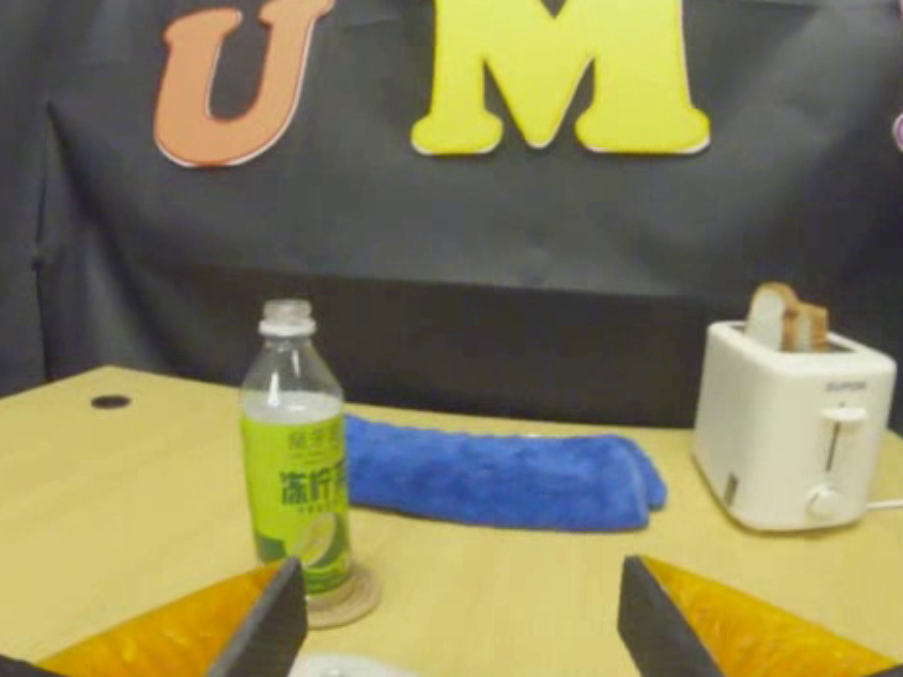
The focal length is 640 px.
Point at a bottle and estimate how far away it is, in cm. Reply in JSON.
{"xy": [285, 392], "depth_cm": 33.7}
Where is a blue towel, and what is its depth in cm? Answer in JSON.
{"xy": [493, 480], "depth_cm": 58.9}
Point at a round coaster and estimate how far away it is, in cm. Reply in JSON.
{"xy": [347, 602], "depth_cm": 38.8}
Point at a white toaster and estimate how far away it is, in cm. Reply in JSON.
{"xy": [795, 408], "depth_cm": 44.3}
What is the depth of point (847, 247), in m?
0.61
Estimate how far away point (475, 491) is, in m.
0.57
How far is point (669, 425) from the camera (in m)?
0.77
